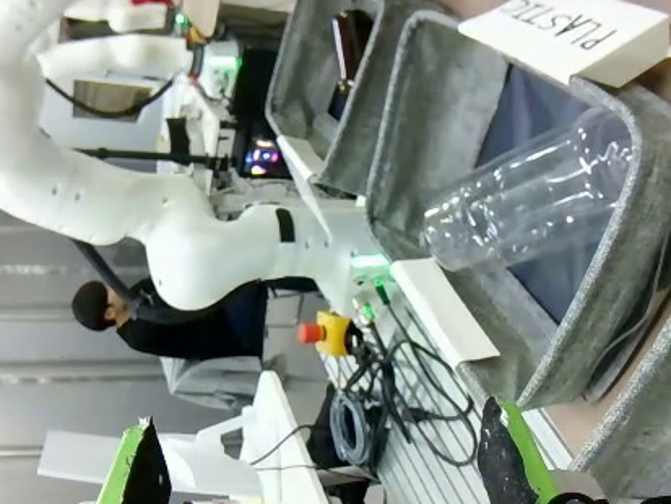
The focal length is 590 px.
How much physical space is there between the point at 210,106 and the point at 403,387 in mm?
1343

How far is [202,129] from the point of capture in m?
2.002

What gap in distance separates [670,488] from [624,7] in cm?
32.1

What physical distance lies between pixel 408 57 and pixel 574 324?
29.1 centimetres

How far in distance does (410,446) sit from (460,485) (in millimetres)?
139

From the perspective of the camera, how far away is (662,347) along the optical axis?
263 mm

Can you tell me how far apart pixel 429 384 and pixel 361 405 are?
0.175m

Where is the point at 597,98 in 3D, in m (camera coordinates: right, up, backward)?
(0.148, 0.088, -0.306)

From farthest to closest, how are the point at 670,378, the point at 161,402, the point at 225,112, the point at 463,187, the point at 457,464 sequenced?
the point at 161,402
the point at 225,112
the point at 457,464
the point at 463,187
the point at 670,378

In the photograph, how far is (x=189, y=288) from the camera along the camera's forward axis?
828 mm

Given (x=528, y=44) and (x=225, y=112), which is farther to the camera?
(x=225, y=112)

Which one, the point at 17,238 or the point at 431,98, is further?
the point at 17,238

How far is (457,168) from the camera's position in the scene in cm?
56.9

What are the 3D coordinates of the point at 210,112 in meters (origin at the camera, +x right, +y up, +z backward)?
(-0.415, 0.471, -1.932)

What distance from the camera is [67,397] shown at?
3.169 m

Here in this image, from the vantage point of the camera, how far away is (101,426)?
3124 mm

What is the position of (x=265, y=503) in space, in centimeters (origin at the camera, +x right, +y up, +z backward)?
(-13.8, -50.8, -112.5)

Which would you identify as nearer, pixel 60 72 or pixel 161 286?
pixel 161 286

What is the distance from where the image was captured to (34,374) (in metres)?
3.186

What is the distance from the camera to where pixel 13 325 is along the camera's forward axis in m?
3.391

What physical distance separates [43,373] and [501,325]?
3395 millimetres

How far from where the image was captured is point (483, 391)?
16.27 inches

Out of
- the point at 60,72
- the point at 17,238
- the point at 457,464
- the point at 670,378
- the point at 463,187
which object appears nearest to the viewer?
the point at 670,378
